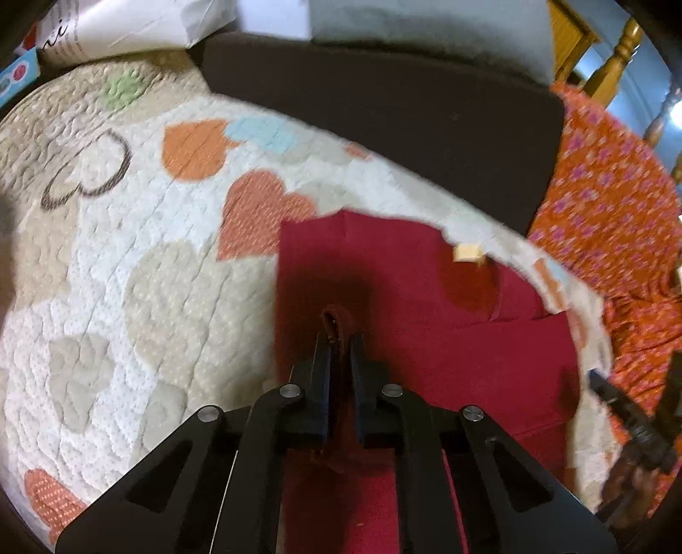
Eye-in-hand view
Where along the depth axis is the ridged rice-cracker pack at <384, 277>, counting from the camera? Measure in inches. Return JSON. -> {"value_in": null}
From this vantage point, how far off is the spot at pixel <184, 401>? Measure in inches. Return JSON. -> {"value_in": 5.1}
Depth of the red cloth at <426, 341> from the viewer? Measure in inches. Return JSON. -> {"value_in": 7.7}
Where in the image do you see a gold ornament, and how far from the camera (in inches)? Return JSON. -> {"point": null, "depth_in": null}
